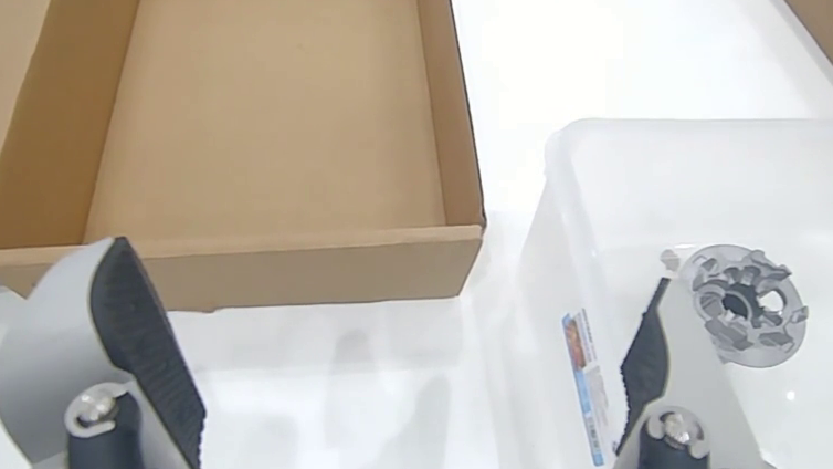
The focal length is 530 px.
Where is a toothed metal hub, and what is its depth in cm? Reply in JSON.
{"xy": [738, 314], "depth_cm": 23.1}
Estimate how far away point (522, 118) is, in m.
0.34
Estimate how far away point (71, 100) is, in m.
0.30
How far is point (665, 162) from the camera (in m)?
0.24
